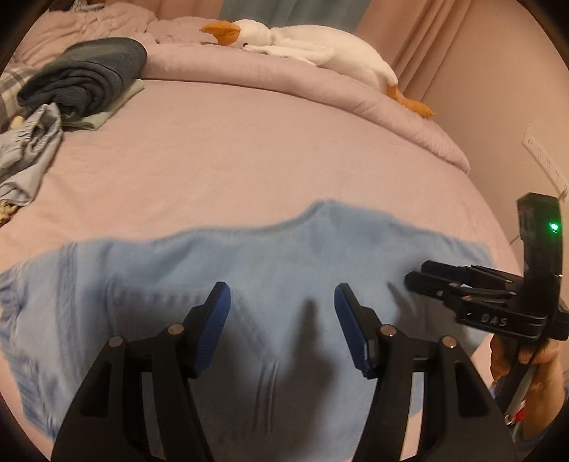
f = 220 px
**Question:** I need to know which is nearer the camera, the surface at [140, 290] or the rolled duvet at [319, 92].
**Answer:** The surface at [140, 290]

**Question:** I need to know which is nearer the camera, the surface at [199, 166] or the surface at [323, 320].
**Answer:** The surface at [323, 320]

**Question:** I need to know which is nearer the camera, the surface at [113, 193] or the surface at [450, 135].
**Answer:** The surface at [113, 193]

**Question:** I need to know which is nearer the camera, the surface at [148, 198] or the surface at [432, 78].
**Answer:** The surface at [148, 198]

**Question:** Not the pixel distance, the real one: how far is the rolled duvet at [319, 92] from the surface at [323, 320]? Roughly is fine.
**Answer:** 50cm

